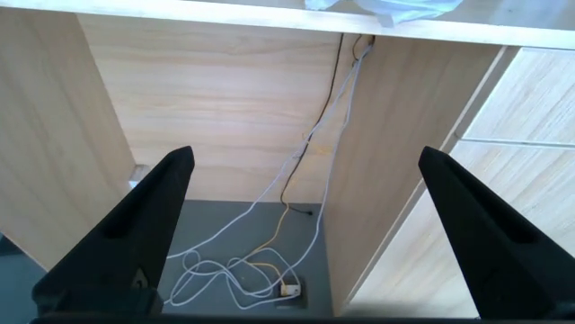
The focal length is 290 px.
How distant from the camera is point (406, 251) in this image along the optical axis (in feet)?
2.137

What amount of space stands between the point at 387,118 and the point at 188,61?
1.878ft

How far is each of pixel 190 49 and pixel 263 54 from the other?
20.3 centimetres

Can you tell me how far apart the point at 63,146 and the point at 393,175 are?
0.804m

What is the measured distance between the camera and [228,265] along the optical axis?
1.149 metres

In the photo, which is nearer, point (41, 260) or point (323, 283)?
point (41, 260)

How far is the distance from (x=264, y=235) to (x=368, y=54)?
2.514 feet

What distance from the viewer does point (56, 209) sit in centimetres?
77.8

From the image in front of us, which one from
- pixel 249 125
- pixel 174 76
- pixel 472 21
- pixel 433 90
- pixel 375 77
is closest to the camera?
pixel 472 21

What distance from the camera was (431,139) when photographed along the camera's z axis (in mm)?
501

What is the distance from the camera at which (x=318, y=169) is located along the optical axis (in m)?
1.173

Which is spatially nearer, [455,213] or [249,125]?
[455,213]

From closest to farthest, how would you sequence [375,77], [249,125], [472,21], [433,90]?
[472,21], [433,90], [375,77], [249,125]

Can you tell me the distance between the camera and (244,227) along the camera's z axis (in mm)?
1244

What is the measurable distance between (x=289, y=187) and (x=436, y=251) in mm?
689

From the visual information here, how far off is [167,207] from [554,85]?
1.460 ft

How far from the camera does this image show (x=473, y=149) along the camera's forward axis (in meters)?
0.431

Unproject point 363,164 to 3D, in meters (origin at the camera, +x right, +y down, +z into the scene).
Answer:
(0.204, -0.031, 0.816)

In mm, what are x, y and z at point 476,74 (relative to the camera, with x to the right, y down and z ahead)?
(251, -136, 403)

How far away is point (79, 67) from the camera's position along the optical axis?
31.55 inches

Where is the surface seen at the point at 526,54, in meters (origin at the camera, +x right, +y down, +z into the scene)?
(0.258, -0.133, 0.329)

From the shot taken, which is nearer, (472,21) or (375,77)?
(472,21)

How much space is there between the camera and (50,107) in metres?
0.719
